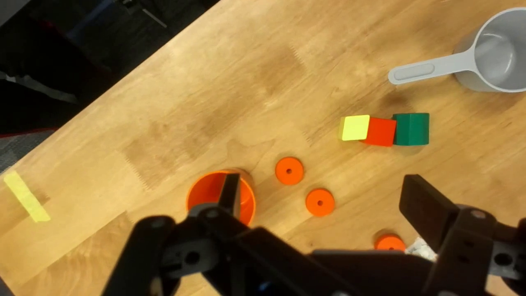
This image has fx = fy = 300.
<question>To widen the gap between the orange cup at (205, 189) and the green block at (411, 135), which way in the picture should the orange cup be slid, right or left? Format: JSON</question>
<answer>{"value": "left"}</answer>
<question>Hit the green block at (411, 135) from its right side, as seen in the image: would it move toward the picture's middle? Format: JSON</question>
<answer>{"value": "yes"}</answer>
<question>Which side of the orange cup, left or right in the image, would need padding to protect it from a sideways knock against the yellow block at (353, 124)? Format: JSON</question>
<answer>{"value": "right"}</answer>
